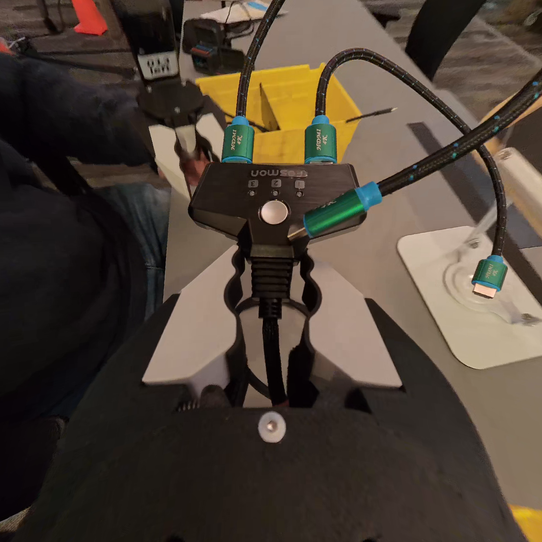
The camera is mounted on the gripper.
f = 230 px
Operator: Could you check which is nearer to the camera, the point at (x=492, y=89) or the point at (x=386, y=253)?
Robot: the point at (x=386, y=253)
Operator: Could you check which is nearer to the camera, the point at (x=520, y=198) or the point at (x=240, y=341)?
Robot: the point at (x=240, y=341)
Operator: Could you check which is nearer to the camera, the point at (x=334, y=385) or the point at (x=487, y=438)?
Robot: the point at (x=334, y=385)
